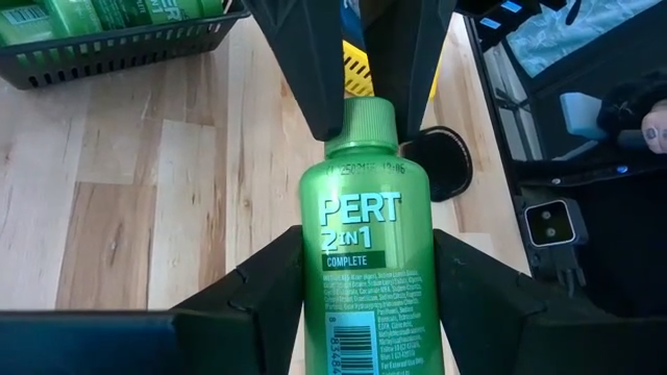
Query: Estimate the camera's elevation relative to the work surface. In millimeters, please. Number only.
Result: 234
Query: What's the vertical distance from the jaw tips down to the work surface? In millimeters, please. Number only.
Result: 142
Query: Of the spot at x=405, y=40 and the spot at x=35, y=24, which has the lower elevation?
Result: spot at x=35, y=24
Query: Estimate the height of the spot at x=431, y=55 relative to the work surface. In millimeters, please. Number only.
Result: 174
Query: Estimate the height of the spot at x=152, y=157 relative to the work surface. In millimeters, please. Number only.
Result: 0
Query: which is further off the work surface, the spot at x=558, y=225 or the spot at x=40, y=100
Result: spot at x=558, y=225
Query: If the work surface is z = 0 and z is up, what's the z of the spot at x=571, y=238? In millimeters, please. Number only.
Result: 50
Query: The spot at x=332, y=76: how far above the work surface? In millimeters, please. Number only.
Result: 168
